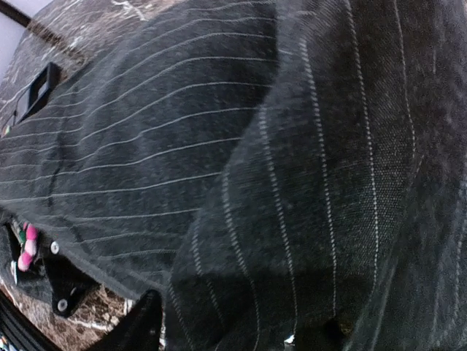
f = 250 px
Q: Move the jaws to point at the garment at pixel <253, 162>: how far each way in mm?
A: 7 to the right; 59 up
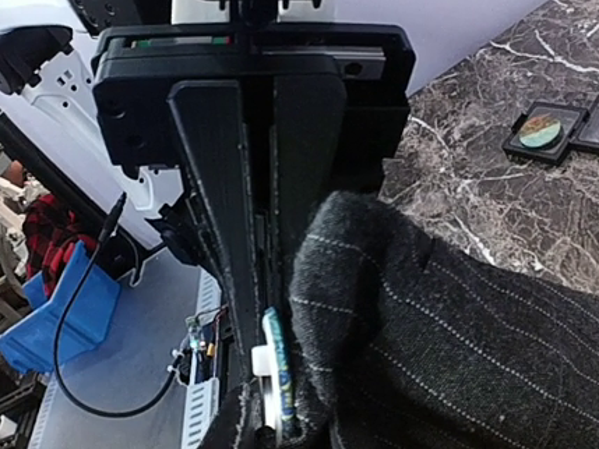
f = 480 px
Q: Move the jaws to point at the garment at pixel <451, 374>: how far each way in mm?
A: 29 to the right; 20 up
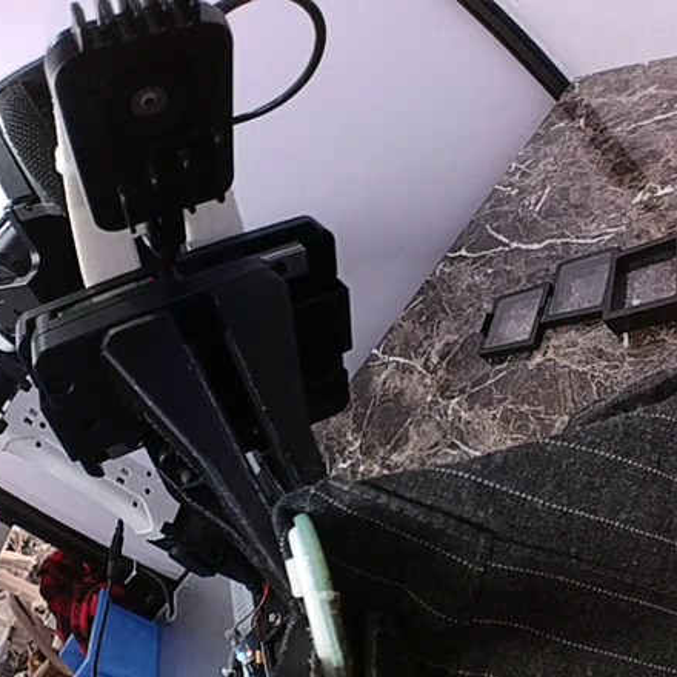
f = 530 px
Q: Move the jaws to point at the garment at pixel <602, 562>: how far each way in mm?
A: 49 to the right; 16 up
